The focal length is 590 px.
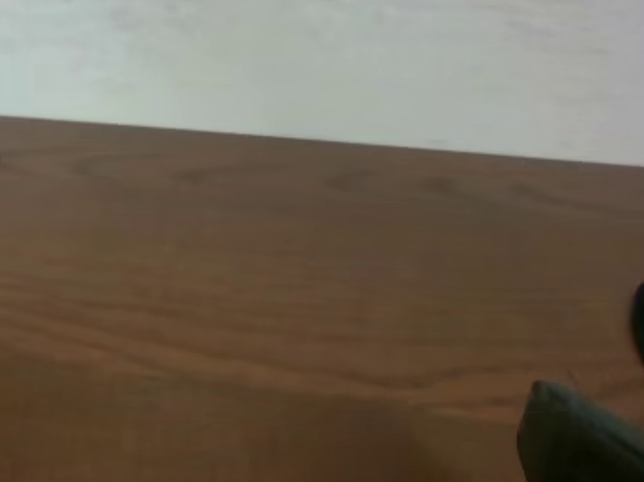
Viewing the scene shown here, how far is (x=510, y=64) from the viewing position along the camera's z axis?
553mm

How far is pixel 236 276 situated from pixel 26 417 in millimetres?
163

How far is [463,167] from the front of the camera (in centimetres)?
57.6

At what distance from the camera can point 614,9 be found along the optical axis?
1.735ft

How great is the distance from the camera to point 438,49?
0.548 meters

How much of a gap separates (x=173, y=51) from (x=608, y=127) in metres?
0.415

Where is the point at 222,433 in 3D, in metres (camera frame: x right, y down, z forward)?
(-0.050, 0.096, 0.292)

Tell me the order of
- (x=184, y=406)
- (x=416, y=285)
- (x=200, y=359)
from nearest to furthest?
(x=184, y=406), (x=200, y=359), (x=416, y=285)

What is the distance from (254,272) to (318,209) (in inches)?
4.05

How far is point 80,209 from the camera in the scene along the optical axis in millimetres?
455

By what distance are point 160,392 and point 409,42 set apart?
0.387 metres

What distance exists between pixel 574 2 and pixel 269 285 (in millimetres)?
363

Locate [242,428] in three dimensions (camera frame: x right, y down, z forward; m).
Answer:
(-0.041, 0.094, 0.297)

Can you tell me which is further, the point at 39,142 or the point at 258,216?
the point at 39,142

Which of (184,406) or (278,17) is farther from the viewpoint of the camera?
(278,17)

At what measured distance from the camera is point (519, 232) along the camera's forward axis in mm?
485

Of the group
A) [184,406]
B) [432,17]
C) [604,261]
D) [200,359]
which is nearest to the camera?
[184,406]

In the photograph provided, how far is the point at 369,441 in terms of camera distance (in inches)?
11.81

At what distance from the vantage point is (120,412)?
0.296 m

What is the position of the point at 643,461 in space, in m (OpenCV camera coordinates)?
(0.038, 0.026, 0.078)

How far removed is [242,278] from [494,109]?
0.314 metres

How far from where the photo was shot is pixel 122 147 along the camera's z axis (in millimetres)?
555

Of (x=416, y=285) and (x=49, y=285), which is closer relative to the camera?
(x=49, y=285)
